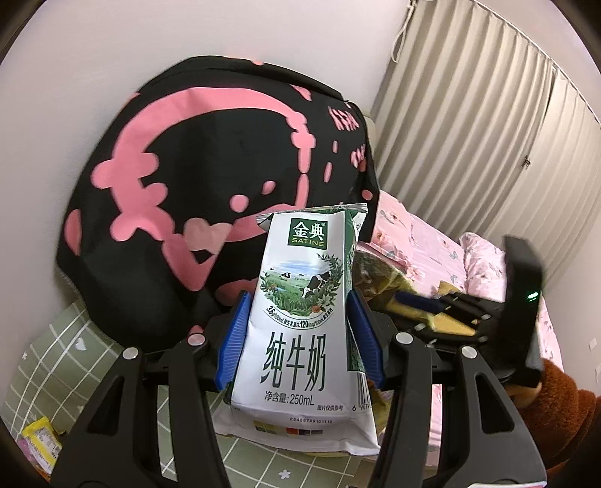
> Tell me how far into the scene the spot at (280, 359) sits, measured from the camera. Answer in a sentence.
The spot at (280, 359) appears at a camera distance of 9.2 centimeters.
> camera to the spot at (203, 58) distance pls
Answer in a sentence.
Looking through the camera, the spot at (203, 58) is about 19.2 centimeters away.
> Does the camera see the spot at (282, 269) from a shorter distance than the spot at (177, 247)? True or false?
True.
> Tell me the distance from the viewpoint to the spot at (183, 226). Answer in a sentence.
The picture puts the spot at (183, 226) at a depth of 22.0 centimeters.
> From the camera, how far is the spot at (162, 210)? Answer in a sentence.
The estimated depth of the spot at (162, 210) from the camera is 20.4 centimeters.
